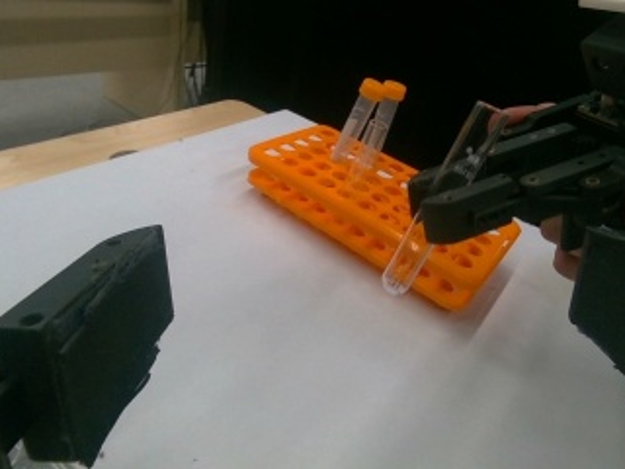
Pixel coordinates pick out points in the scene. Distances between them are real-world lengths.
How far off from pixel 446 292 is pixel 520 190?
16.7 cm

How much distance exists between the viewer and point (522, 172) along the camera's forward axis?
0.210m

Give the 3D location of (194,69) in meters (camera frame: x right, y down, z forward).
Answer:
(-0.484, -0.677, 1.752)

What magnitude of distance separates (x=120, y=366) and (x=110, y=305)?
11 millimetres

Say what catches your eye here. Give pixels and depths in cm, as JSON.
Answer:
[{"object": "orange rack", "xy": [381, 210], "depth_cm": 35.9}]

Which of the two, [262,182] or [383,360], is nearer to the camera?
[383,360]

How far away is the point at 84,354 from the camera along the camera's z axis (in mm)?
66

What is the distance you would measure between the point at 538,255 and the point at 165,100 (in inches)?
67.55

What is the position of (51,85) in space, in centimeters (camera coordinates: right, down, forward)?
(-126.3, -72.5, 208.3)

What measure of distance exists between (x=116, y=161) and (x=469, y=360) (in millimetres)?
375

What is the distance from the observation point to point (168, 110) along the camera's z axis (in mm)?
1806

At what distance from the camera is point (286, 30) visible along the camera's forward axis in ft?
4.347

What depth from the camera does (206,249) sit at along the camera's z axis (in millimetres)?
351

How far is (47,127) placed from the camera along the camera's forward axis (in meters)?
1.761

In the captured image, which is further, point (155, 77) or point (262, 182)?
point (155, 77)

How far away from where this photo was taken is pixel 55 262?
0.308 metres

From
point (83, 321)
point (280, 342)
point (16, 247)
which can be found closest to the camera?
point (83, 321)

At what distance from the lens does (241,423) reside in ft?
0.782
